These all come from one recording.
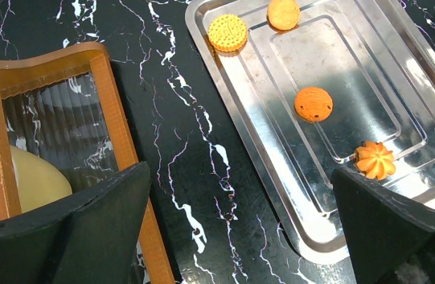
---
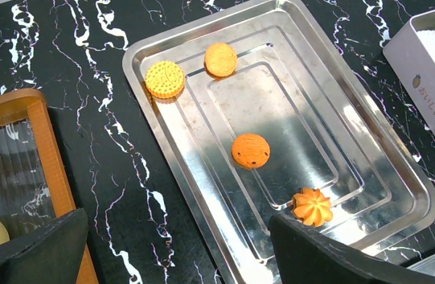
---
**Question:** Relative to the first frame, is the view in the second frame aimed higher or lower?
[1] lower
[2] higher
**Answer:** 2

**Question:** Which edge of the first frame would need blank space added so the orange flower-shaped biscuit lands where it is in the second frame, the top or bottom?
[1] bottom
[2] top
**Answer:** 2

